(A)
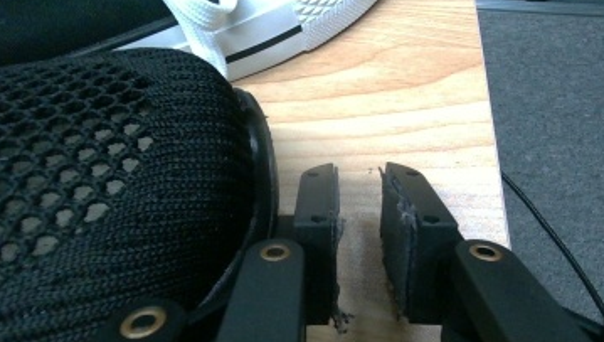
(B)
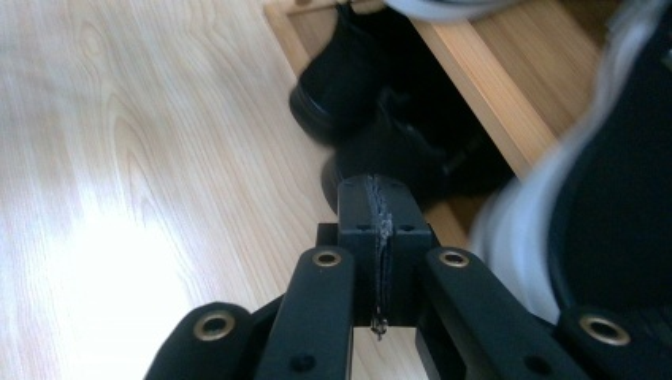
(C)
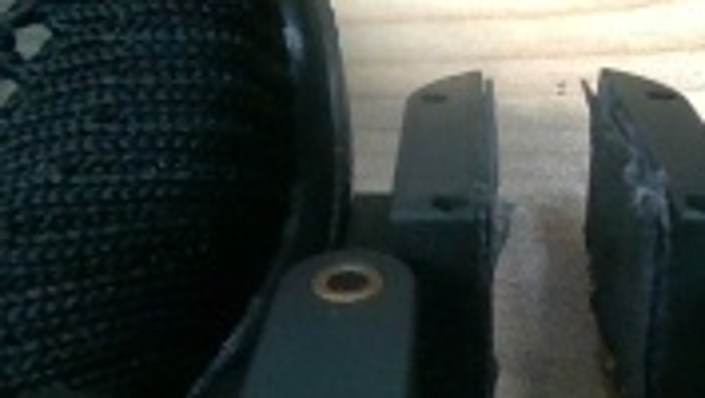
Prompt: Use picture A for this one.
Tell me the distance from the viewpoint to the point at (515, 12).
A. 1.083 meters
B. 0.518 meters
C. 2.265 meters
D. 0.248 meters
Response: A. 1.083 meters

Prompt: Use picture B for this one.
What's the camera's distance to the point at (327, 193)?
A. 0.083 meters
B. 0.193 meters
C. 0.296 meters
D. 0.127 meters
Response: C. 0.296 meters

